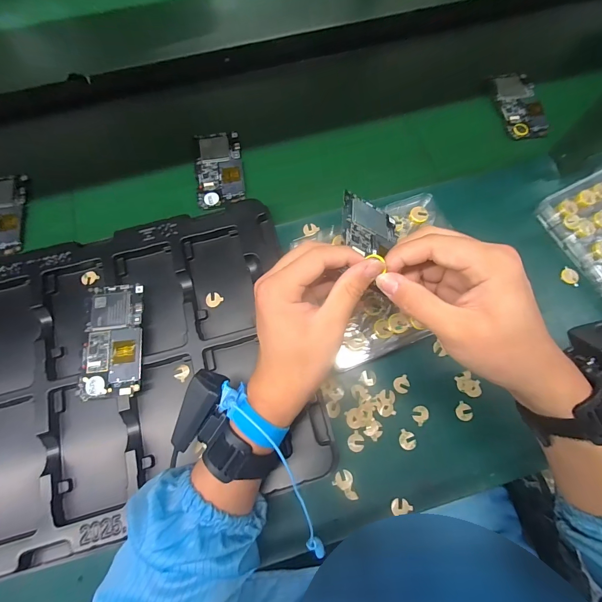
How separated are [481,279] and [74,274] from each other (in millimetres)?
427

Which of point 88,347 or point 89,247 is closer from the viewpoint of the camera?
point 88,347

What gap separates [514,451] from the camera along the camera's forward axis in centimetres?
34.7

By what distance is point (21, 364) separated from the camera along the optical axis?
1.196 ft

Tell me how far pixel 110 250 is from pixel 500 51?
0.931 m

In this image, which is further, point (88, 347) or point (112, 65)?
point (112, 65)

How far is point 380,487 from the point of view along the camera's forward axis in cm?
34.4

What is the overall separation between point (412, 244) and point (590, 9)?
782mm

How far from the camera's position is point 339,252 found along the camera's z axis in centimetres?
26.0

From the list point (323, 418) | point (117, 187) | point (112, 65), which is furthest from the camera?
point (112, 65)

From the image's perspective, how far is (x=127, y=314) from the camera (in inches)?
14.71

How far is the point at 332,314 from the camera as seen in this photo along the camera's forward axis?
253mm

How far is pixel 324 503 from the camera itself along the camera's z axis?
339mm

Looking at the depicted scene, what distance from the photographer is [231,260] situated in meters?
0.408

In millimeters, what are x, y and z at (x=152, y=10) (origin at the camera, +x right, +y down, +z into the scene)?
(-346, -676, 773)

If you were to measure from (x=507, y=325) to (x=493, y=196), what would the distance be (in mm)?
317

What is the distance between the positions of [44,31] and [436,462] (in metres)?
1.036

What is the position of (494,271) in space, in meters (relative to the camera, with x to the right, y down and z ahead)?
(0.130, -0.020, 0.223)

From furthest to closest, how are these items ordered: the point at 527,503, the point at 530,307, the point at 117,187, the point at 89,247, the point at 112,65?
1. the point at 112,65
2. the point at 117,187
3. the point at 527,503
4. the point at 89,247
5. the point at 530,307

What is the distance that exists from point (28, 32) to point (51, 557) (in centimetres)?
90.6

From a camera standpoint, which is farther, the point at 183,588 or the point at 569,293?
the point at 569,293

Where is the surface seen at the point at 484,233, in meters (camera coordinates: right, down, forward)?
(0.257, -0.094, 0.466)

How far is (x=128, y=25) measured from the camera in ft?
2.507
